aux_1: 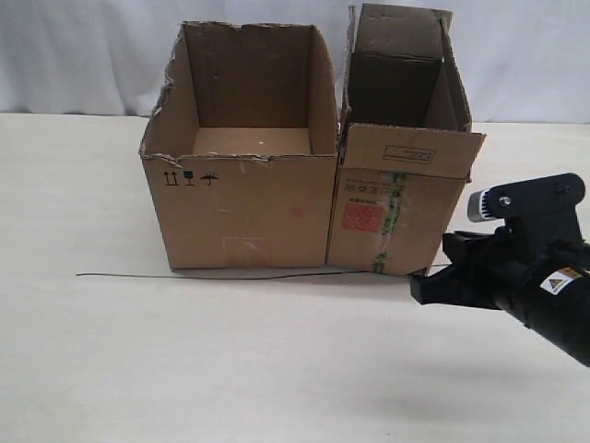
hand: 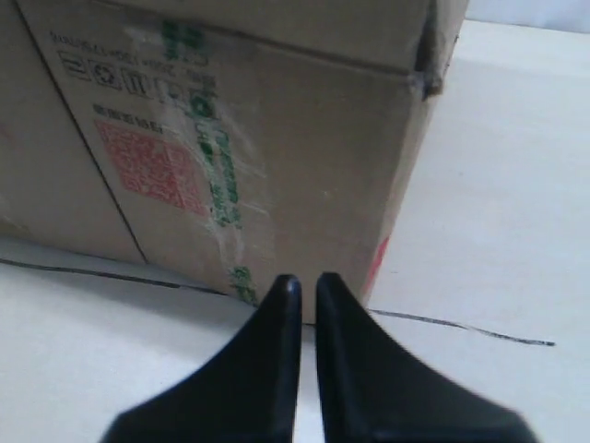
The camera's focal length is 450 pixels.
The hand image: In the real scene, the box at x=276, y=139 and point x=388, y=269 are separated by 156 mm, point to point.
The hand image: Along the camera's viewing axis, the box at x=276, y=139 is 163 mm out.
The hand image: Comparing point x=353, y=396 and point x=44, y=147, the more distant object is point x=44, y=147.
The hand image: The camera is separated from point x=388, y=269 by 288 mm.
